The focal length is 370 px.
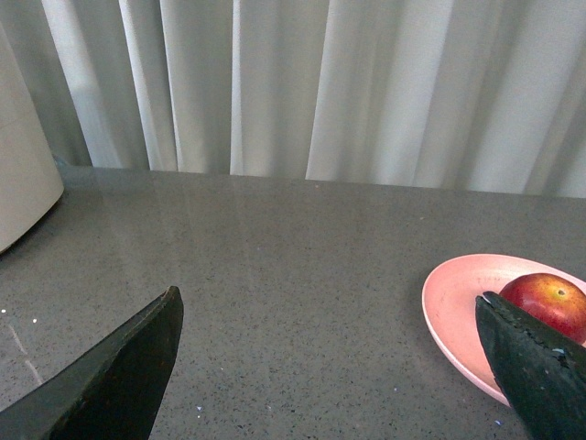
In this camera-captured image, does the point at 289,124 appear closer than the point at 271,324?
No

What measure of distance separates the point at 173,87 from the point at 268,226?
306 millimetres

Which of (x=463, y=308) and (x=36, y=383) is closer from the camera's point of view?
(x=36, y=383)

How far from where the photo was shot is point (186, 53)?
61.7 centimetres

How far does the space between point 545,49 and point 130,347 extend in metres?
0.708

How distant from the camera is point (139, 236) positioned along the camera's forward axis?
1.859 ft

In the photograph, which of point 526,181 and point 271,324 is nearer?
point 271,324

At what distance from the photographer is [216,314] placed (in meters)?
0.424

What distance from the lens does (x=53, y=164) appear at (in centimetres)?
62.9

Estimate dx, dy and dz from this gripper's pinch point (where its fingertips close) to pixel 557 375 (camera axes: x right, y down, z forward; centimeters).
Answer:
(4.4, 0.9, -2.9)

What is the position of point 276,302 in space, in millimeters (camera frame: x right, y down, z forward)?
(-18, 93, 439)

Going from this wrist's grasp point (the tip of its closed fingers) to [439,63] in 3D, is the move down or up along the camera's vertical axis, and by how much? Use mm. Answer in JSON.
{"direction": "up", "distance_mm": 278}

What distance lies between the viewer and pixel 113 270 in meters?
0.494

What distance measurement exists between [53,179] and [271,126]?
389 mm

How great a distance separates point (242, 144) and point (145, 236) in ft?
0.828

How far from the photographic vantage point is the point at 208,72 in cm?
65.5

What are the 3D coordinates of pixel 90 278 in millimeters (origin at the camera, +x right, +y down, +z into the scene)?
(-268, 70, 481)

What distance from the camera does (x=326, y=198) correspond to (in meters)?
0.673

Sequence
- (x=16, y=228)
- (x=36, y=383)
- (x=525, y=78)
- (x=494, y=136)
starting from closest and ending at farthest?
(x=36, y=383) → (x=16, y=228) → (x=525, y=78) → (x=494, y=136)

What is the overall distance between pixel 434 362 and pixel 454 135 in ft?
1.439

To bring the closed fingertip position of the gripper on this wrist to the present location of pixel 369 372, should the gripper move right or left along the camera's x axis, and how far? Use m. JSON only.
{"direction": "right", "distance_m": 0.067}

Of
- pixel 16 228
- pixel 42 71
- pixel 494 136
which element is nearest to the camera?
pixel 16 228

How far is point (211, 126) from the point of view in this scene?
713 millimetres

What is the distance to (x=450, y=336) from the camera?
39.1 cm

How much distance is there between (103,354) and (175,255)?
1.539 ft

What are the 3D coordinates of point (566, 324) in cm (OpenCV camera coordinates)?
(25.1, 9.1, 33.1)

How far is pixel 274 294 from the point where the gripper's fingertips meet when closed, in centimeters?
35.8
